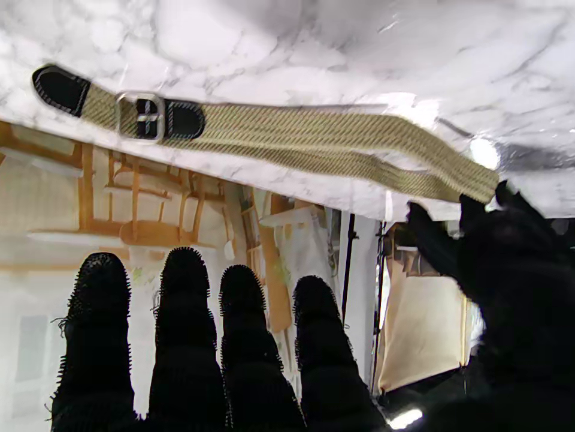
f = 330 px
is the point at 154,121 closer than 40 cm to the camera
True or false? True
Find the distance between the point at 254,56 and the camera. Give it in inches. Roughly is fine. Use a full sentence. The distance between the lens and the point at 254,56 is 9 in.
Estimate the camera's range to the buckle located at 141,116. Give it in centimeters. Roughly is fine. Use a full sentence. Along the camera's viewing axis, the buckle located at 141,116 is 29 cm out.
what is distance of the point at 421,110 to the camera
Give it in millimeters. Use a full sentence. The point at 421,110 lies at roughly 287 mm from the camera.
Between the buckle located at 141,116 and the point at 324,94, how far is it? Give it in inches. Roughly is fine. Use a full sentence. The point at 324,94 and the buckle located at 141,116 sit about 6 in from each other.
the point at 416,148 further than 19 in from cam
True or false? False
